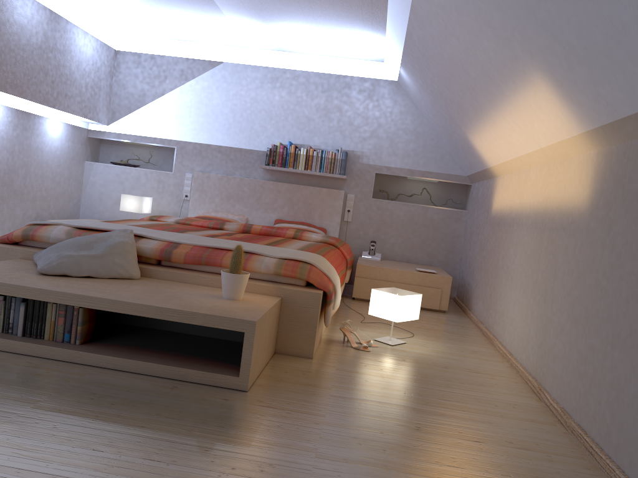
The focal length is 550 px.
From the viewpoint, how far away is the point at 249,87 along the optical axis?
5957mm

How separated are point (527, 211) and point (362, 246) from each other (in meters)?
2.54

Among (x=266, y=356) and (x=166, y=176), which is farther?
(x=166, y=176)

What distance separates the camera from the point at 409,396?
8.35 ft

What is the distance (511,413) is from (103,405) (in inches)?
68.3

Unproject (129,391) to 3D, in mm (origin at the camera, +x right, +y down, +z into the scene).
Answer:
(-745, 600, 2176)

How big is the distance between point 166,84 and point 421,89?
281 cm

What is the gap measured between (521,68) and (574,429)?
1679 mm

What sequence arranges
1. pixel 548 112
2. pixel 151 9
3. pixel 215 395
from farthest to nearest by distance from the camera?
pixel 151 9, pixel 548 112, pixel 215 395

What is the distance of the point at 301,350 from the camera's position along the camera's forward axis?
2.96 m

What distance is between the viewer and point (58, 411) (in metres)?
1.91

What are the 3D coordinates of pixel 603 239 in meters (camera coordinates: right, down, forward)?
(1.20, 0.00, 2.33)

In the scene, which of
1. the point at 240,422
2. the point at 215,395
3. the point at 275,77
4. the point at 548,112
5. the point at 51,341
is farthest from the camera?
the point at 275,77

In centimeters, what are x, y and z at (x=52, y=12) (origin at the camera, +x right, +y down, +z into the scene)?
(-235, -200, 488)

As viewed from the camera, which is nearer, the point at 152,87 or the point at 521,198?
the point at 521,198

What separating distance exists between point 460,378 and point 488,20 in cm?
183

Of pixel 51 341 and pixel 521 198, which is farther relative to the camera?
pixel 521 198

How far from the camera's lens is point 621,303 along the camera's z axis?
2090mm

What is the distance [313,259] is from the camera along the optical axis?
3.22 m

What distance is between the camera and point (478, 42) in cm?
300

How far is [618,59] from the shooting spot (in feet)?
6.28

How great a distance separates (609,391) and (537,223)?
140 cm

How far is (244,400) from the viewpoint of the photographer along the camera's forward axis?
2237 millimetres
